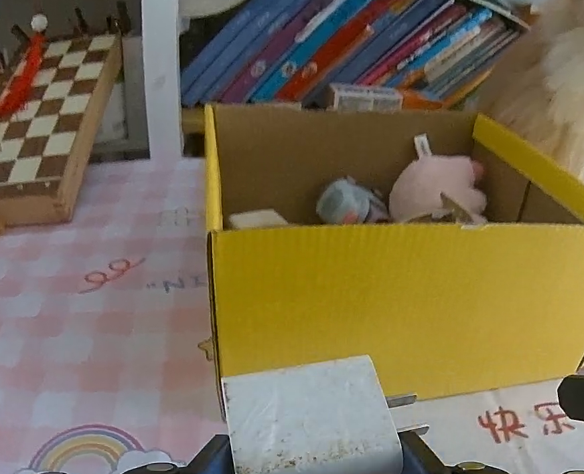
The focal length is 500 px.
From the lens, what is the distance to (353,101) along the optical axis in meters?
0.610

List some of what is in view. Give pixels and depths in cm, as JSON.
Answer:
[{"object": "chessboard", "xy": [43, 124], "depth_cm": 46.9}]

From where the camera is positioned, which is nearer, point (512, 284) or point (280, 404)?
point (280, 404)

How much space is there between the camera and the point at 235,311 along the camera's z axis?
8.48 inches

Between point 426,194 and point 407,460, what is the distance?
0.927 feet

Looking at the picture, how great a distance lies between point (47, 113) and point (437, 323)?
44.9 centimetres

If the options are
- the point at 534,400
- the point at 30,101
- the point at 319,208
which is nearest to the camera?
the point at 534,400

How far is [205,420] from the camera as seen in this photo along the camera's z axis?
0.838 ft

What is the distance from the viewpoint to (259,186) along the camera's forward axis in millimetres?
410

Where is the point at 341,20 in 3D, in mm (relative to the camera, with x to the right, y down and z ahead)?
(60, -287, 610)

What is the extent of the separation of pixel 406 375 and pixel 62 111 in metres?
0.434

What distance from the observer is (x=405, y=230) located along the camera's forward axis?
0.676 feet

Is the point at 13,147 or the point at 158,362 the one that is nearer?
the point at 158,362

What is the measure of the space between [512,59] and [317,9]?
267mm

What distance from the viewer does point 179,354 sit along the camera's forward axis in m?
0.301

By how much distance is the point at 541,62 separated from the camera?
1.315ft

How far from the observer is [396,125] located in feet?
1.317

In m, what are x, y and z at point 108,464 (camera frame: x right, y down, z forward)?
(-0.096, 0.113, 0.224)
